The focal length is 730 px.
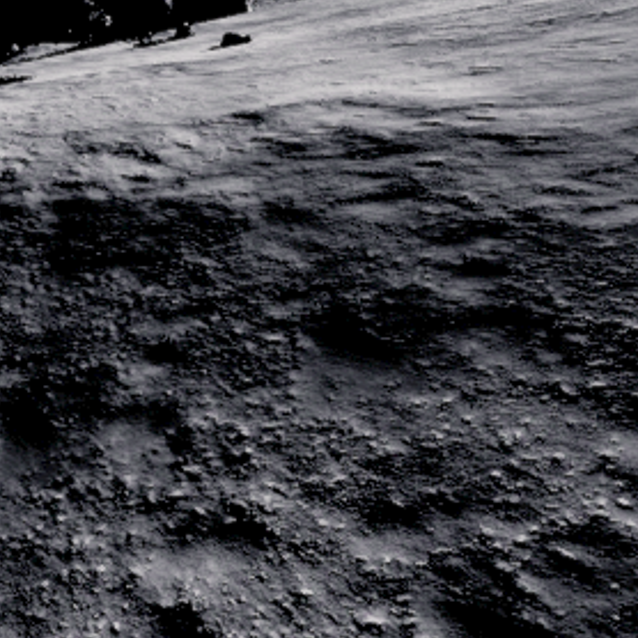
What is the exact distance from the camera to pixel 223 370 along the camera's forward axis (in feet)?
29.6

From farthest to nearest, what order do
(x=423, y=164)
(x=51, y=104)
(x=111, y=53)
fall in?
(x=111, y=53) > (x=51, y=104) > (x=423, y=164)

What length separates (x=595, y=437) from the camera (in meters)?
7.16

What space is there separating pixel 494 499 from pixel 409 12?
34.5 metres

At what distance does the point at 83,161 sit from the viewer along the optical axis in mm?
16936

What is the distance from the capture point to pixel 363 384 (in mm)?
8457

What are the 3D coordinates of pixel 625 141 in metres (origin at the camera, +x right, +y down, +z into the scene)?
(4.67, -2.89, 12.76)

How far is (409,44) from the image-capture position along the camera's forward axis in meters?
24.6

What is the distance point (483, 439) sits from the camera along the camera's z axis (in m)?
7.39

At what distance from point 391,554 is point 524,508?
113 cm

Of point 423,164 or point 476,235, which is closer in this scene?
point 476,235

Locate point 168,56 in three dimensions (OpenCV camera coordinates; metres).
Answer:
(-8.24, -14.56, 38.66)

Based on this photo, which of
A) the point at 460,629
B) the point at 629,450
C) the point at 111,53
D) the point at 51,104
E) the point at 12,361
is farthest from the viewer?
the point at 111,53

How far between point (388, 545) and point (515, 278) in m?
4.26

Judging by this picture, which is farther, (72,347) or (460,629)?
(72,347)

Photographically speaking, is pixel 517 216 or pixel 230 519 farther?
pixel 517 216

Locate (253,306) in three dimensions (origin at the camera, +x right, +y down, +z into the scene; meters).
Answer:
(-0.95, -0.20, 10.23)

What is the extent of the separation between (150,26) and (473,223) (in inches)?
2659

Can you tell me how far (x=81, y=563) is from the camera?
22.2ft

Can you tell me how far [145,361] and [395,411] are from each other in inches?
132

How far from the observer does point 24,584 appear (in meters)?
6.65

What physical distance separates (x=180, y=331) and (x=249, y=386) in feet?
5.66

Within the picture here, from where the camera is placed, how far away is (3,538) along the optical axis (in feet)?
23.6
